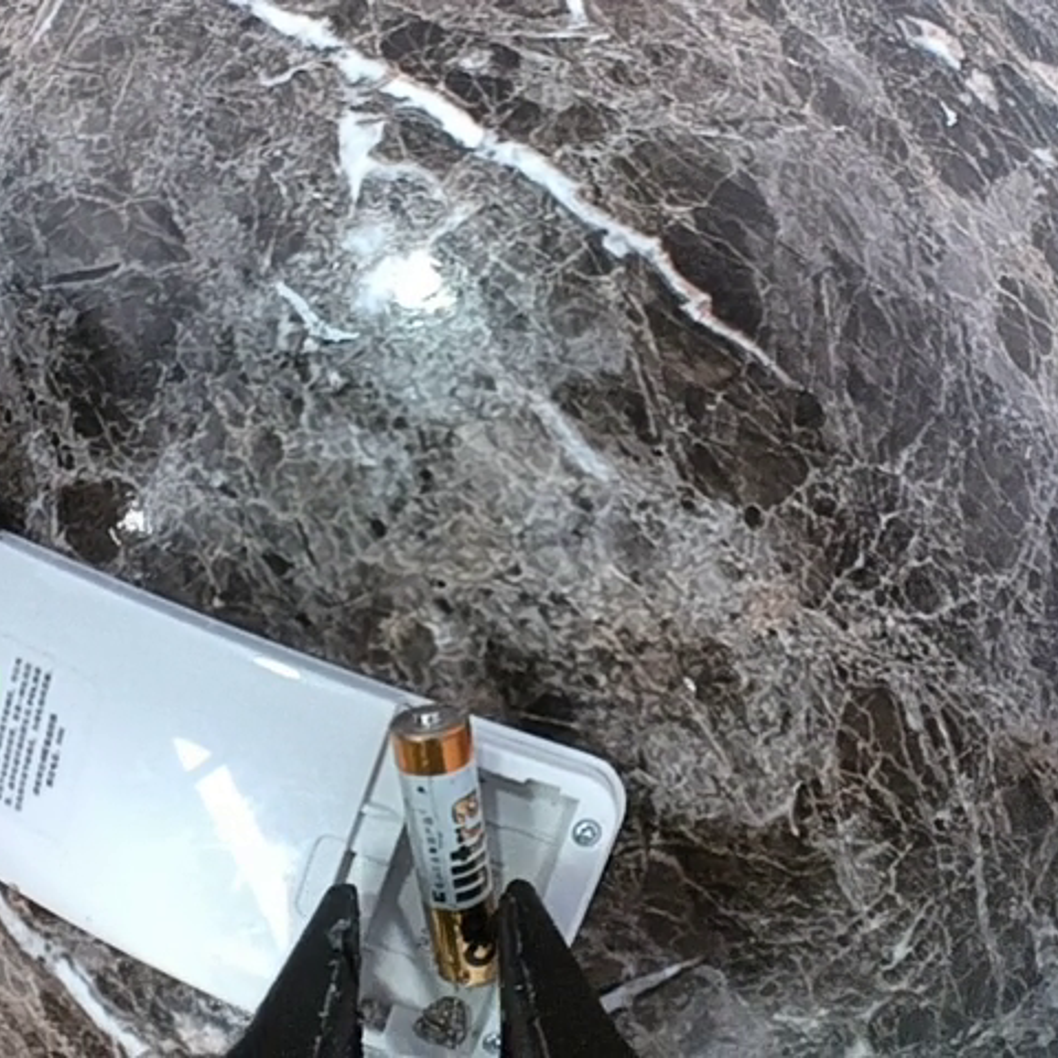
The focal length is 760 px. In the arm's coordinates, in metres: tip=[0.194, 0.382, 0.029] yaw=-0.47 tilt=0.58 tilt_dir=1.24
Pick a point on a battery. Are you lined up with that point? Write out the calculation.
Battery: at (435, 759)
Where the gripper would land: (429, 913)
Error right in the image ≈ 0.002 m
Error up in the image ≈ 0.023 m
Image right, in the arm's axes = (cos(yaw), sin(yaw)) = (cos(-0.47), sin(-0.47)) = (0.892, -0.453)
Image up, in the arm's axes = (-sin(yaw), cos(yaw)) = (0.453, 0.892)
Move = error right × image right + error up × image up = 0.002 × (0.892, -0.453) + 0.023 × (0.453, 0.892) = (0.012, 0.020) m
Target = tip + move = (0.194, 0.382) + (0.012, 0.020) = (0.206, 0.402) m
Distance to move = √(0.012² + 0.020²) = 0.023 m
Lined up (within 0.02 m)? 0.023 ≥ 0.02, so no
